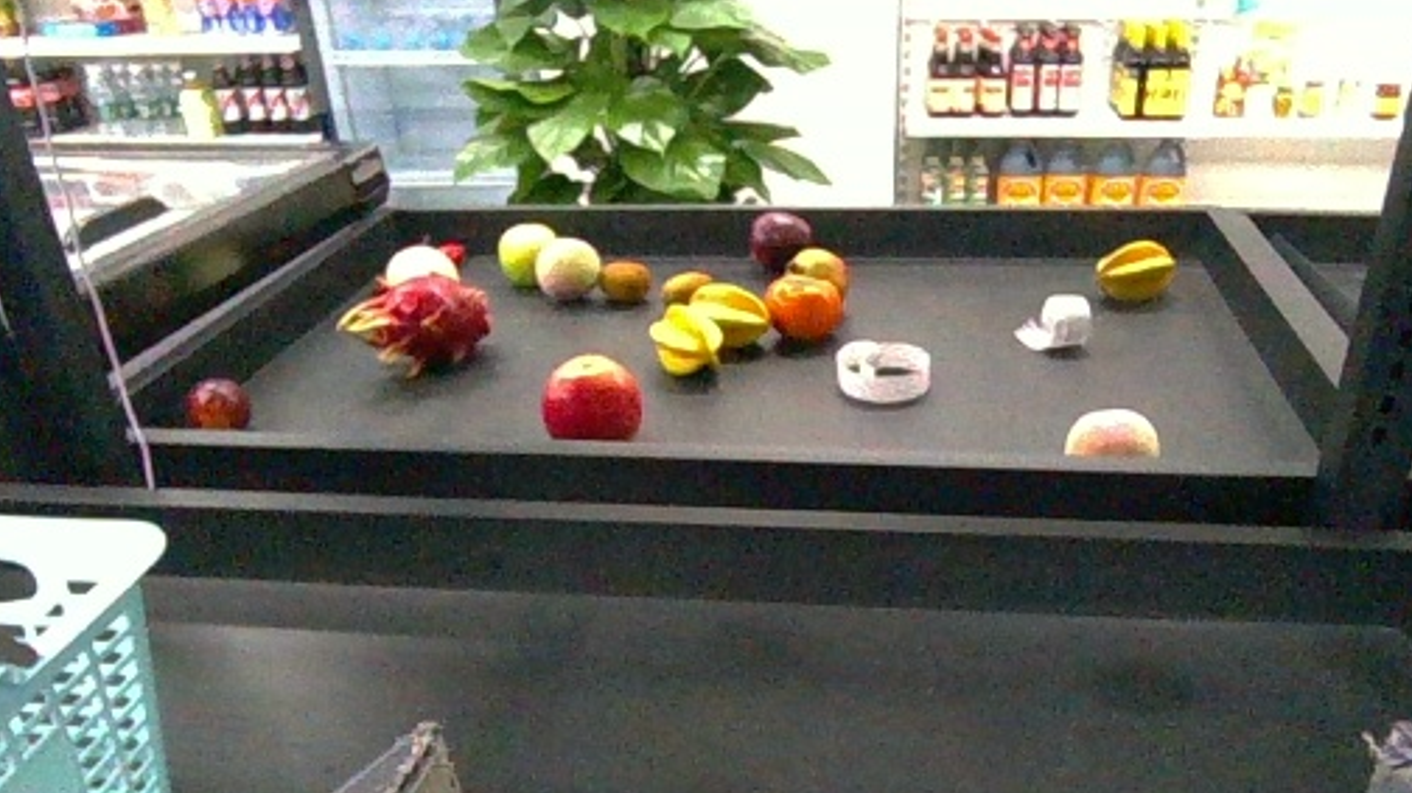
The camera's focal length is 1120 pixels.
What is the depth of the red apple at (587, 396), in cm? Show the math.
Real span ≈ 9.4 cm
Edge pixels: (542, 396), (640, 396)
Apparent span = 640 - 542 = 98 px
Depth = focal length · real span / apparent span = 1120 · 9.4 / 98 = 107.4 cm
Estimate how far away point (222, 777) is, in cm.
69.3
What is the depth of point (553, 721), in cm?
73.7
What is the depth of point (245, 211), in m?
1.407
